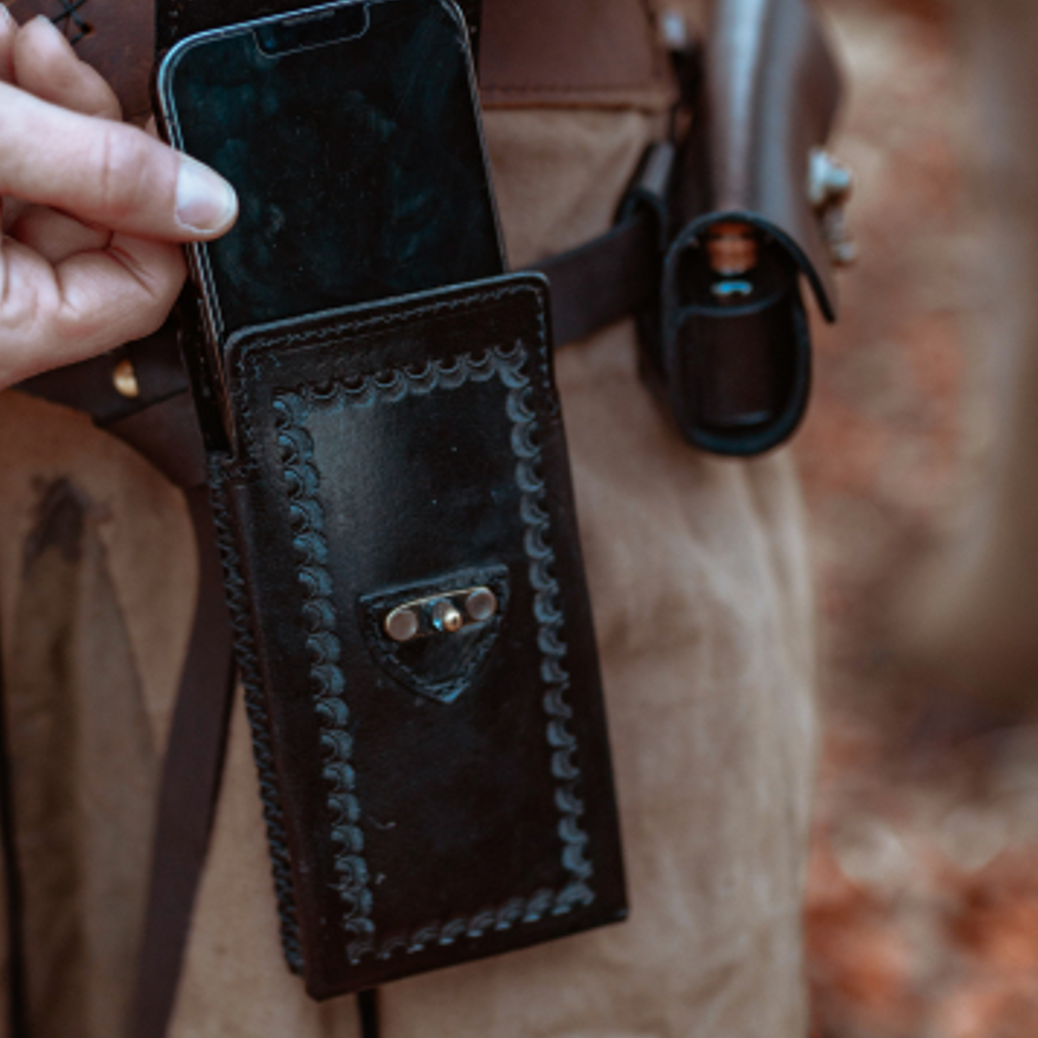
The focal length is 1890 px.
1. How far does the smartphone seen at (x=335, y=158) sit from the metal clasp seen at (x=440, y=614) in m?
about 0.108 m
2. I need the actual distance from pixel (x=338, y=36) to pixel (x=588, y=972), not the on-screen one. I need it in m.
about 0.246 m
3. How far would I have to move to get from the small leather case seen at (x=402, y=548) to pixel (x=588, y=341) in a straight line in m?
about 0.095 m
